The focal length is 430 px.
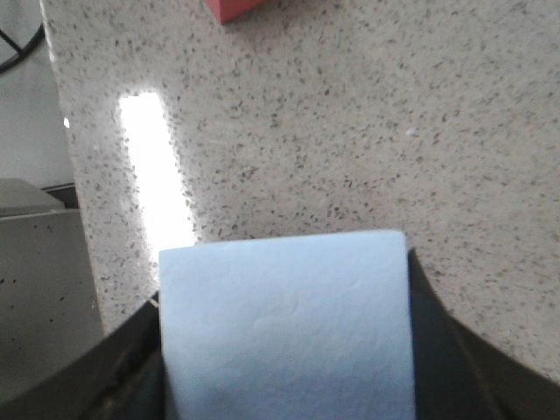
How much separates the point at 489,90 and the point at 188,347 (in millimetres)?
195

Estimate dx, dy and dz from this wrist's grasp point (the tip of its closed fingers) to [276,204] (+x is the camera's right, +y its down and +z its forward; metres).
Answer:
(-0.003, -0.030, 0.081)

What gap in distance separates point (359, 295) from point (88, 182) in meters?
0.14

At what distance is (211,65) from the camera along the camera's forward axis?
203 millimetres

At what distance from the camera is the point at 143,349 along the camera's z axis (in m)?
0.09

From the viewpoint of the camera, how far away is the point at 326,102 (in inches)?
8.11

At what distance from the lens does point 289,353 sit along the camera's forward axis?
0.289ft

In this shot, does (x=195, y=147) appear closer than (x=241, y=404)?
No

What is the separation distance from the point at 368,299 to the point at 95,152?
5.87 inches

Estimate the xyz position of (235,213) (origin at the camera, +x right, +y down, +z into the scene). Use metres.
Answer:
(-0.019, 0.006, 0.195)

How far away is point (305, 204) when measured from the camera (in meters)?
0.20

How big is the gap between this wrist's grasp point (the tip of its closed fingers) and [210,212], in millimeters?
88

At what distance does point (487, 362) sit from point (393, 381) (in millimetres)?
21

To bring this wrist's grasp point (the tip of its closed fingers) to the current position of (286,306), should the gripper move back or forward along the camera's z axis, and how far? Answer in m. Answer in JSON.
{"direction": "back", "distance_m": 0.027}

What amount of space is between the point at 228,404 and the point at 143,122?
0.14 metres

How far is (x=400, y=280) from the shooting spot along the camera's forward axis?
0.09 meters

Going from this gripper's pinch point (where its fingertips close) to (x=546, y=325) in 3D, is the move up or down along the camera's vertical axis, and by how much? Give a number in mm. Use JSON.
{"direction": "down", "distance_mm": 26}

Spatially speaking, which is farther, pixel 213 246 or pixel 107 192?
pixel 107 192

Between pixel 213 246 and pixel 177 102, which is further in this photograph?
pixel 177 102

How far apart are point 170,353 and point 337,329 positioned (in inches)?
1.36

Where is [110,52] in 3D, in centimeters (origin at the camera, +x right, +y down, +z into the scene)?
(-7.6, -6.8, 19.9)

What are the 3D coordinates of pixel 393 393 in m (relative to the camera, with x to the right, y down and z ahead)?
(0.024, 0.039, 0.088)

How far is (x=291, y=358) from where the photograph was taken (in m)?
0.09

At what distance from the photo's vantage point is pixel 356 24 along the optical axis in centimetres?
21.3

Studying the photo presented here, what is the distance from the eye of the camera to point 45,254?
0.64 m
